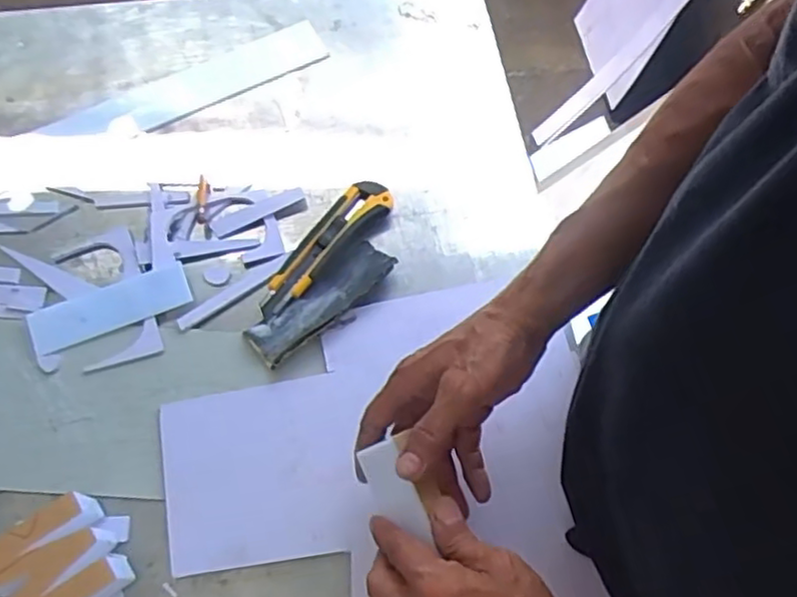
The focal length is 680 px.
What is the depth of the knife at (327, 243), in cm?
59.6
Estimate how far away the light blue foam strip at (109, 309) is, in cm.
57.3
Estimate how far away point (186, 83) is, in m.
0.671
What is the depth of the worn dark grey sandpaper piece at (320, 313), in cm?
57.3
